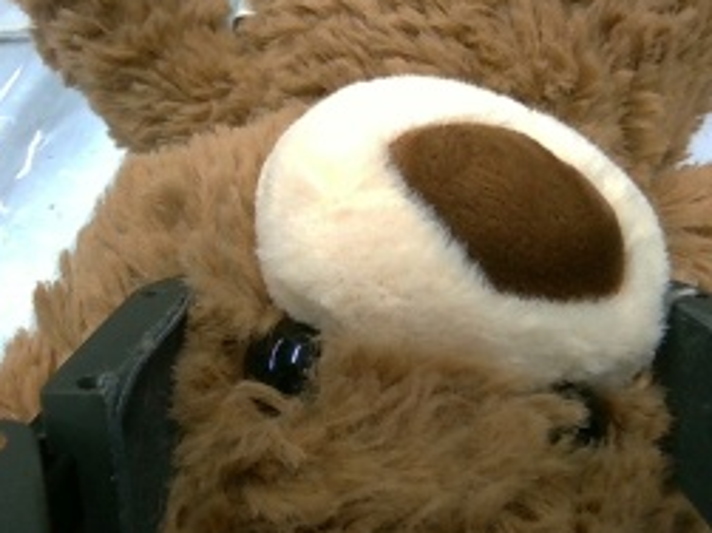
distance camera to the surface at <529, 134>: 92 mm
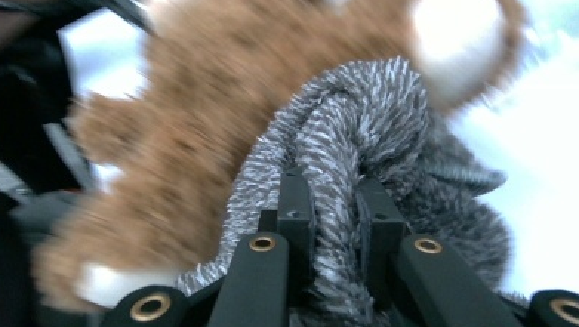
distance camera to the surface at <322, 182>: 90 mm
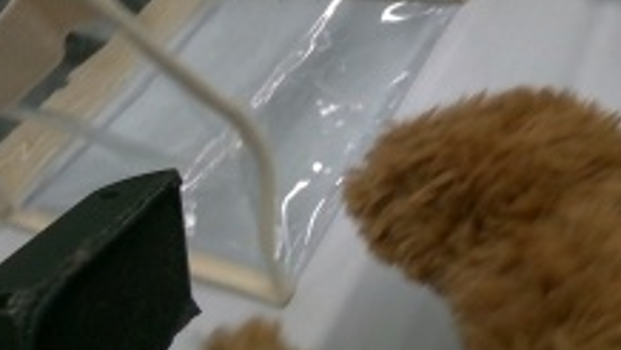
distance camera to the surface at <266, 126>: 386 mm
